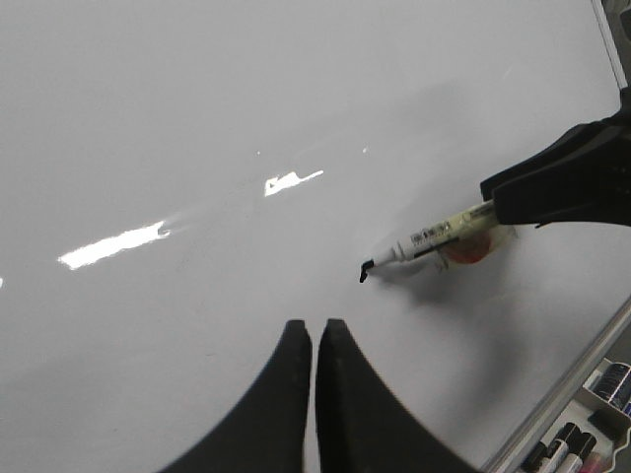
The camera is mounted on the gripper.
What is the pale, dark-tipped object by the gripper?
A marker pen
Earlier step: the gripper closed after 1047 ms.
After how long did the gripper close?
1047 ms
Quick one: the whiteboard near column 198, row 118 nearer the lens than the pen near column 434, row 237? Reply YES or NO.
YES.
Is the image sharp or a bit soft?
A bit soft
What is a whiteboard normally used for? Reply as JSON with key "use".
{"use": "writing and drawing with erasable markers"}
